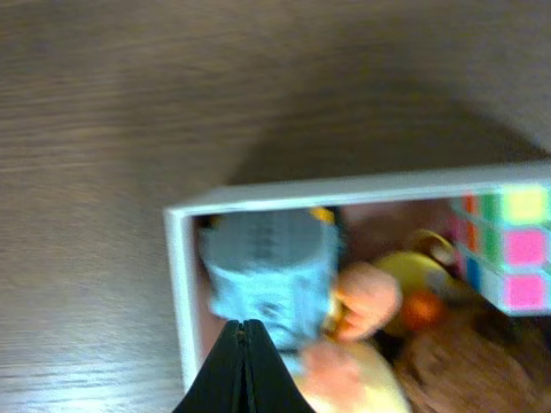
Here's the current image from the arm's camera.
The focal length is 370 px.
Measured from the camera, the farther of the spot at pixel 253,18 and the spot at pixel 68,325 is the spot at pixel 68,325.
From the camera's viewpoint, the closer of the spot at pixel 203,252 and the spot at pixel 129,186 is the spot at pixel 203,252.
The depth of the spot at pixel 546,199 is 15.9 centimeters.
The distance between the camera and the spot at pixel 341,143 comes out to 21.9 centimeters.
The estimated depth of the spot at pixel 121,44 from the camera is 22.1 centimeters.
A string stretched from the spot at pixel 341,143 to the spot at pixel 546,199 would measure 10.0 centimeters.
